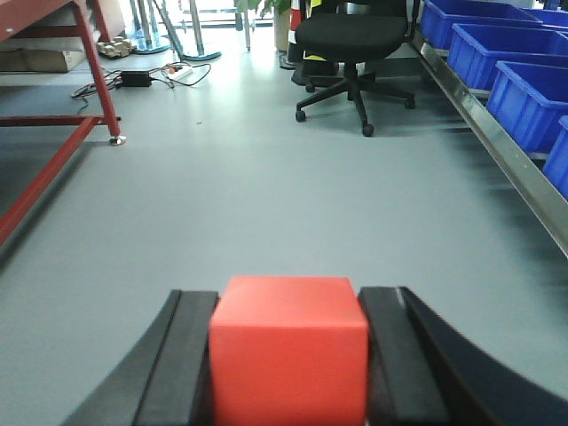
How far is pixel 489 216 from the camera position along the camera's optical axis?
158.9 cm

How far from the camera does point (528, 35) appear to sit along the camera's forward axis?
5.981 feet

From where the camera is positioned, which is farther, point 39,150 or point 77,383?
point 39,150

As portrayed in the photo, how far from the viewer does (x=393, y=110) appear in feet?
7.558

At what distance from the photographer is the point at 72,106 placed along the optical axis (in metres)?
2.597

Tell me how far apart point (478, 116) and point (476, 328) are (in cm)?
73.9

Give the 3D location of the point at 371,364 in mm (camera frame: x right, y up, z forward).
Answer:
(19, -36, 94)

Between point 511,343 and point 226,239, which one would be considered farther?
point 226,239

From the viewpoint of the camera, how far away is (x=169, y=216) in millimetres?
1678

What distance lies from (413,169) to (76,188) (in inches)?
56.05

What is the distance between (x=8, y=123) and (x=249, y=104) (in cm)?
120.6

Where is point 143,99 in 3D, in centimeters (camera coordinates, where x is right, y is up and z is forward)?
(-81.8, 56.5, 257.0)

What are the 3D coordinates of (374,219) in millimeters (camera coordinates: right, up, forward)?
(335, -85, 1605)

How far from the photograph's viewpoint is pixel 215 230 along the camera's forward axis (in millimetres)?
1604

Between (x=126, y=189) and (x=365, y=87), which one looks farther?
(x=365, y=87)

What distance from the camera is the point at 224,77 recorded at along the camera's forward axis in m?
2.794

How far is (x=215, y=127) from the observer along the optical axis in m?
2.261

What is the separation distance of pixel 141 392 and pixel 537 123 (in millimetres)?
1384

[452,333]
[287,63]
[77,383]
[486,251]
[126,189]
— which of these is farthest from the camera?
[287,63]

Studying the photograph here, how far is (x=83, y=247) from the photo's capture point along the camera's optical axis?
5.116ft

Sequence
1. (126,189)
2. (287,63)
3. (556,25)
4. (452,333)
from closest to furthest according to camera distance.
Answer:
(452,333), (126,189), (556,25), (287,63)

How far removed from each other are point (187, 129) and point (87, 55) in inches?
21.88

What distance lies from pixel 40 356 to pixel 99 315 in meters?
0.179
